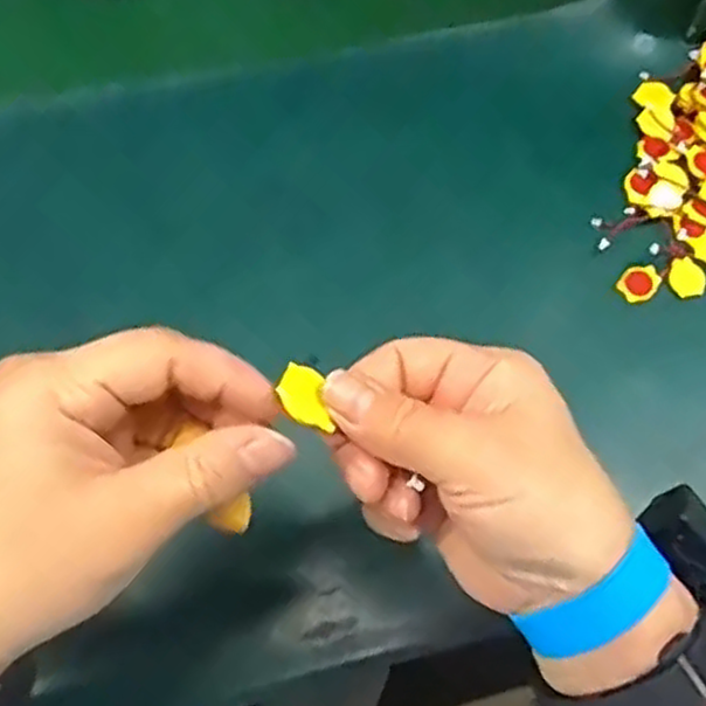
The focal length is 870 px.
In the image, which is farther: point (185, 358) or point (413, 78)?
point (413, 78)

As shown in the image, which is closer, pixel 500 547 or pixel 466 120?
pixel 500 547

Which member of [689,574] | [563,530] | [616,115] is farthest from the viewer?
[616,115]

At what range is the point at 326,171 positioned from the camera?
0.50m

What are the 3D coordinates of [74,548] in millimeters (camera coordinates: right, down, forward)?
(-80, 56, 253)

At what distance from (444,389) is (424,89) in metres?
0.27

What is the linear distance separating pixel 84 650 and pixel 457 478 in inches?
9.33

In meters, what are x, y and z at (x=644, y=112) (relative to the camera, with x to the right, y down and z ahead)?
(0.176, -0.145, 0.518)

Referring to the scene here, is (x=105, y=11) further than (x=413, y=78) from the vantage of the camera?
Yes

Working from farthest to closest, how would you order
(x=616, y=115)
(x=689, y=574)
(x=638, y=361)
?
(x=616, y=115), (x=638, y=361), (x=689, y=574)

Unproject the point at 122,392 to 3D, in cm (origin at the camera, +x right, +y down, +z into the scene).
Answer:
(-6.8, 1.2, 26.2)

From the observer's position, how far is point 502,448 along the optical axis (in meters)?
0.27

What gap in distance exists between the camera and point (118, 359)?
0.26m

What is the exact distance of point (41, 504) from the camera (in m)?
0.25

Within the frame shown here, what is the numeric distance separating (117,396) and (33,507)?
0.04 m

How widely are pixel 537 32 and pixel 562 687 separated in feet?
1.30

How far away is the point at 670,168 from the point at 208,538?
1.101ft

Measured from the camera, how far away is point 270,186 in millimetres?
493

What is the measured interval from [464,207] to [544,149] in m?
0.06

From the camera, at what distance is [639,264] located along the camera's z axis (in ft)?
1.59

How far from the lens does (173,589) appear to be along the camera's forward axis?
0.42m

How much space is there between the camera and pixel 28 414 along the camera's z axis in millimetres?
251

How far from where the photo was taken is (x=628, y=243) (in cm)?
48.9
